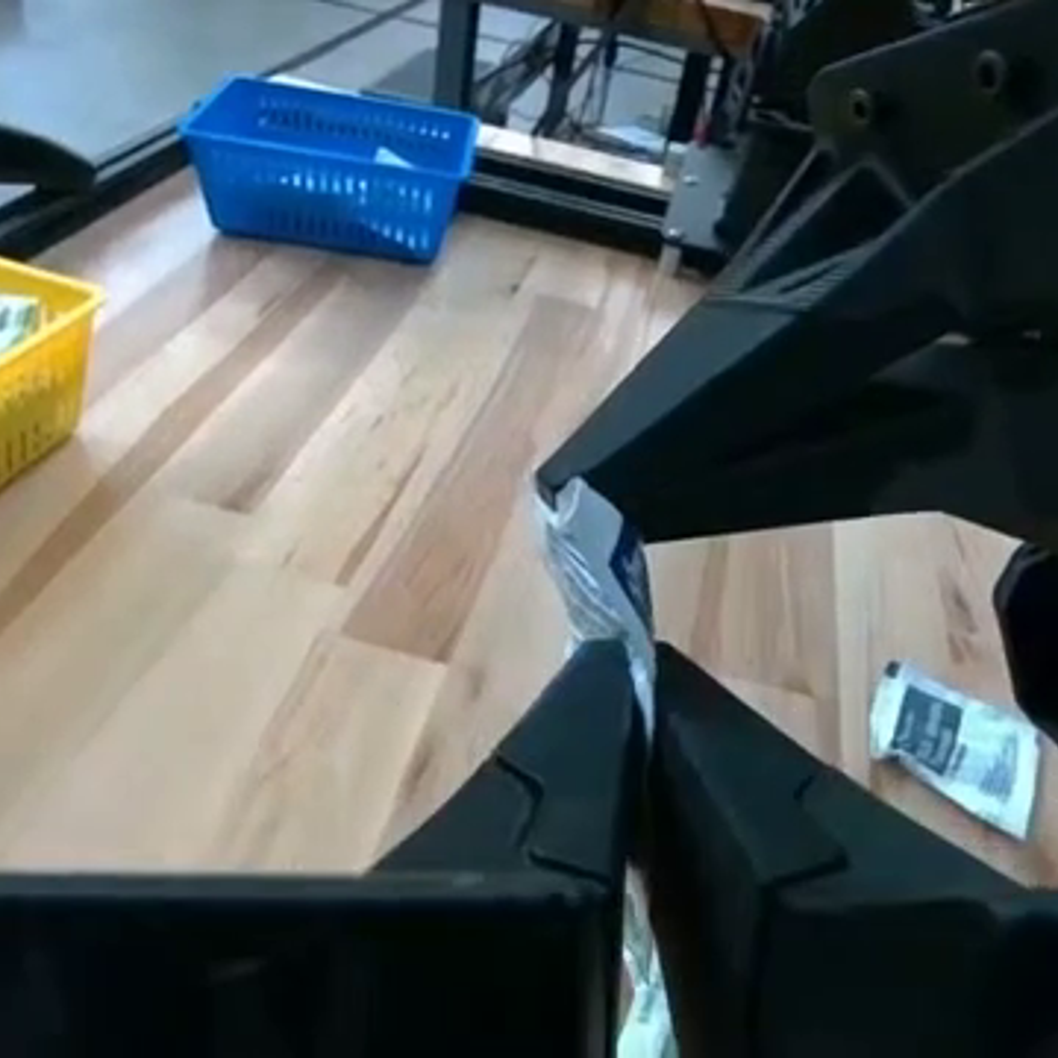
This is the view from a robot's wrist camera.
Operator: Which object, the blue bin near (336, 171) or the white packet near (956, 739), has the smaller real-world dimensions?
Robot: The white packet
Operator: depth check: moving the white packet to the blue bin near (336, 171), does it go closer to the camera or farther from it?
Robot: Farther
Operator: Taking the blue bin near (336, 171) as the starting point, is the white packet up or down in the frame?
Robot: Down
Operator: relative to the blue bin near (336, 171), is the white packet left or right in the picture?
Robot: Right
